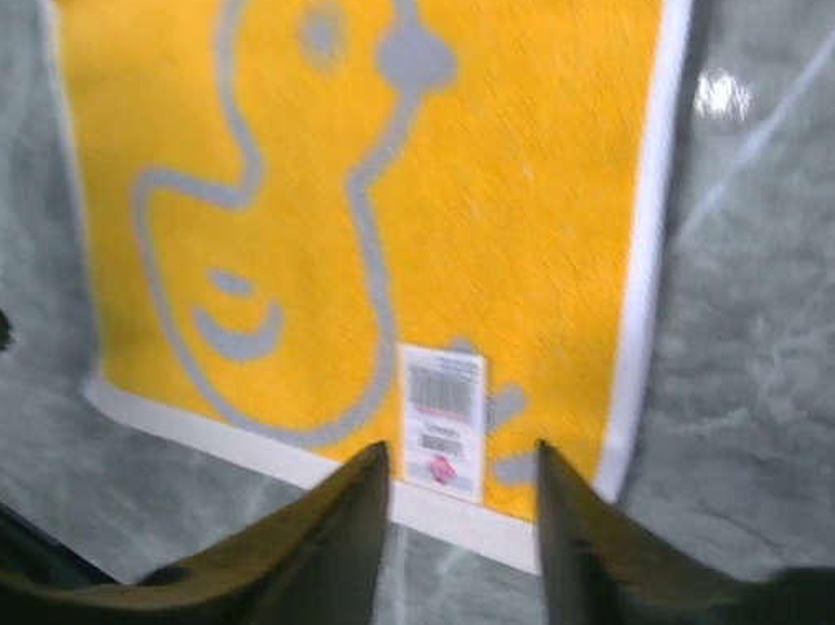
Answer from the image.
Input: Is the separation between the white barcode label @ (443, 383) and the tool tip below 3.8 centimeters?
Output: No.
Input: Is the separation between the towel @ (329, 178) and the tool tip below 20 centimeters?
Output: Yes.
